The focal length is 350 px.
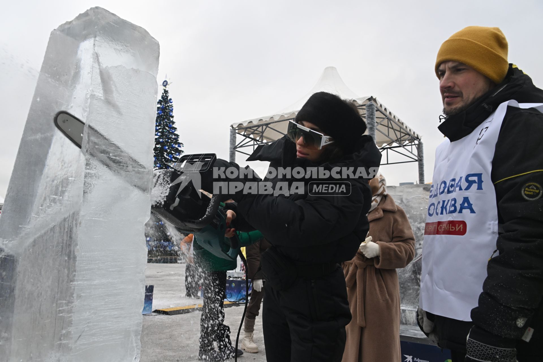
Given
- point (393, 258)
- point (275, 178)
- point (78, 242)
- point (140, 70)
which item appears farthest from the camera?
point (393, 258)

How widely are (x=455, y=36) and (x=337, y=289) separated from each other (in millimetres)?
1198

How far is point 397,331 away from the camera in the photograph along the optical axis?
8.32ft

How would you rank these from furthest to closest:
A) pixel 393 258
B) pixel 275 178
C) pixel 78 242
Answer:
pixel 393 258 > pixel 275 178 > pixel 78 242

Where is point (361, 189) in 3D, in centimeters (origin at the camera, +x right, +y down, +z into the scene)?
(38, 4, 149)

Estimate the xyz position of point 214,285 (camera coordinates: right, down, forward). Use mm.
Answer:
(-578, 1051, 3512)

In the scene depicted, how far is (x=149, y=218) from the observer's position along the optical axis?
1.34 metres

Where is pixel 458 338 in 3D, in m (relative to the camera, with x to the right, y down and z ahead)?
(0.70, 0.59, 1.31)

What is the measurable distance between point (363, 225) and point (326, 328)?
48cm

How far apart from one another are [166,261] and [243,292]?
12.3 metres

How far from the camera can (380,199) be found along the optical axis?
112 inches

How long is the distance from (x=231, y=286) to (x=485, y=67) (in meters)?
6.06

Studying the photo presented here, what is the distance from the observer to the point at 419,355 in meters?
2.72

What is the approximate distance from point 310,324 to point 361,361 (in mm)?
1391

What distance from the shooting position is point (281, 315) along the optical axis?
1517 mm

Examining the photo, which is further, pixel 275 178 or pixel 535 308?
pixel 275 178

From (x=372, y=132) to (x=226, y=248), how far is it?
6363 millimetres

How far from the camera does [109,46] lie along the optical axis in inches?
48.6

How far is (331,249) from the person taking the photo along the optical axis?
1470 mm

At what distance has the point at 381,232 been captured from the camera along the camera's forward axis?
9.14 ft

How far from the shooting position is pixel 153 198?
4.79ft

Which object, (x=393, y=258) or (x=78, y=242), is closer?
(x=78, y=242)
